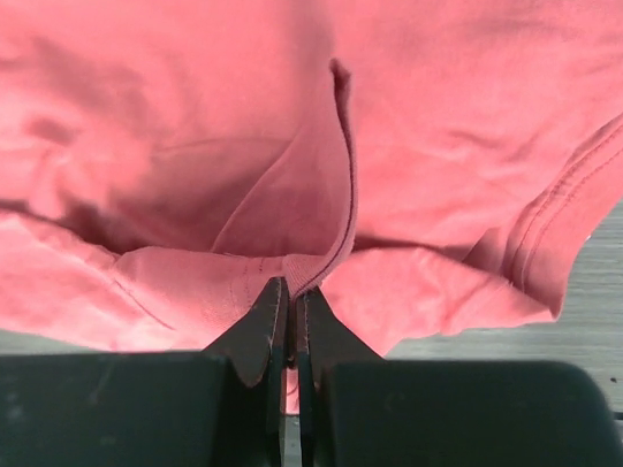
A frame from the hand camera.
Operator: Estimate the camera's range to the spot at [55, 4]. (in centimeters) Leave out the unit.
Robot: 17.9
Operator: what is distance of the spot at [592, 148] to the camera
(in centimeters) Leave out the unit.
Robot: 19.9
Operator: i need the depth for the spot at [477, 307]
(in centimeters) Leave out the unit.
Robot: 24.4
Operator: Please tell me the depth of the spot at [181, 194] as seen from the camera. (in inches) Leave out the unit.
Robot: 9.6
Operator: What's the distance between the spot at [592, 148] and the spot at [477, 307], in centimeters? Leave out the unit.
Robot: 9.6
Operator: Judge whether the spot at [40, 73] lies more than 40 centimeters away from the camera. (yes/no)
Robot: No.
